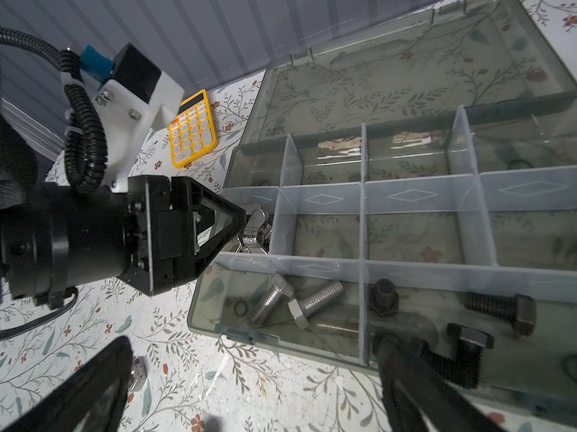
Would the yellow calculator need a longer hook than the silver nut near [139, 371] to pull it in to the camera?
Answer: Yes.
Which edge of the silver nut near [139, 371], right or left as the camera sees it, should a person grab to hold it at the end farthest from the gripper?
Answer: Left.
If the camera fired its flash, would the silver nut near [139, 371] catch more of that light than the yellow calculator?
Answer: Yes.
Turning the image 90 degrees counterclockwise, in which half would the yellow calculator land, top or bottom?
Answer: Bottom.
